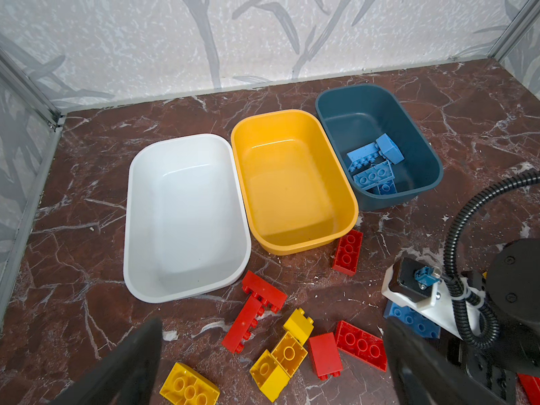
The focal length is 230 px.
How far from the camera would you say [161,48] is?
0.489 metres

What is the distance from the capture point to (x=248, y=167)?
17.24 inches

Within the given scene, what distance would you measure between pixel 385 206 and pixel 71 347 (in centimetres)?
49.7

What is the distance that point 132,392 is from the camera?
0.080m

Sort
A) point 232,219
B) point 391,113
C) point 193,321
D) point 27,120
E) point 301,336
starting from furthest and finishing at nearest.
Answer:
point 27,120 > point 391,113 > point 232,219 > point 193,321 > point 301,336

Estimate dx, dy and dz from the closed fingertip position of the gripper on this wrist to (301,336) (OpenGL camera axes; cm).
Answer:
(3.9, -10.8, -19.2)

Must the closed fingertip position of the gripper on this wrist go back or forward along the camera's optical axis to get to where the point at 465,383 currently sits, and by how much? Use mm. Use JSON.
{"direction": "back", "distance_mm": 34}

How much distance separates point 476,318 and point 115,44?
0.699 meters

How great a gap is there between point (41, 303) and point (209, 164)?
31.5cm

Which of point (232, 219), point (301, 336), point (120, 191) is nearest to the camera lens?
point (301, 336)

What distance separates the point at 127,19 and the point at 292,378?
2.091ft

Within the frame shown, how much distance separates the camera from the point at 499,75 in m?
0.591

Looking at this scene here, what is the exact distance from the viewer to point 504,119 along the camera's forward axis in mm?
515

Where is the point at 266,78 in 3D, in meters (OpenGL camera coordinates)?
(-0.009, 0.301, -0.591)

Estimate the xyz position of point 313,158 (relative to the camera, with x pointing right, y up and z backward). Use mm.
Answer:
(85, 80, -442)

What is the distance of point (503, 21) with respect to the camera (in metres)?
0.599

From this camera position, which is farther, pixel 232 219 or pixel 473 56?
pixel 473 56

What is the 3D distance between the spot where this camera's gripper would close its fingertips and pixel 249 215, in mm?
233

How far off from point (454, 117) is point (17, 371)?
2.846ft

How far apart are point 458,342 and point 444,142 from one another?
1.318ft

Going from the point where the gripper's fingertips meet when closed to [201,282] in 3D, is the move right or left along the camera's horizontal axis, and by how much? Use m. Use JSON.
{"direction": "left", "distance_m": 0.102}

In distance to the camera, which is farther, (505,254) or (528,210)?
(528,210)

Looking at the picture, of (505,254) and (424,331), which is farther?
(424,331)

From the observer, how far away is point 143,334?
0.083 m

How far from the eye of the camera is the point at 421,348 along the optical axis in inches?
2.89

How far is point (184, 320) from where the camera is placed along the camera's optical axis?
1.062 feet

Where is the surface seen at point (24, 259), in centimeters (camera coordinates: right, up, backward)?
(-38.8, -8.3, -36.2)
